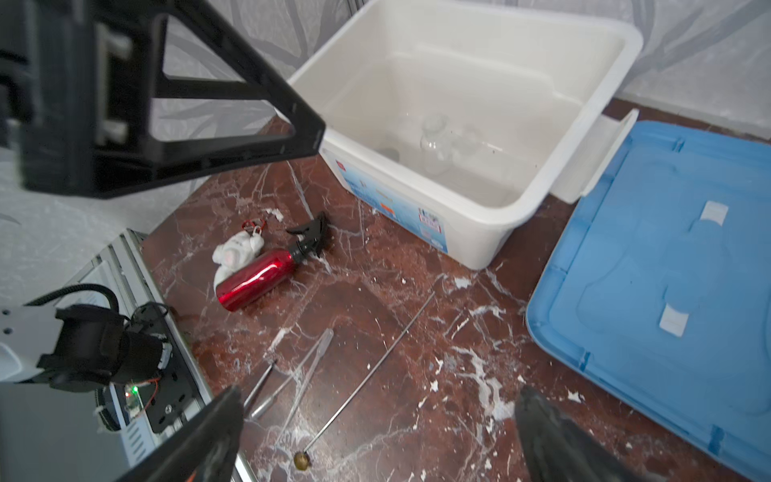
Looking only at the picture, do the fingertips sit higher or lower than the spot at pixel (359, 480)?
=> Higher
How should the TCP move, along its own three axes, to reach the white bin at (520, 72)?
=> 18.1 cm to the right, 11.2 cm up, 31.8 cm forward
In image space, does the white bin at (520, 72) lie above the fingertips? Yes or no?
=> Yes
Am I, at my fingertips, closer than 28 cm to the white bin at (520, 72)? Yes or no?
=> No
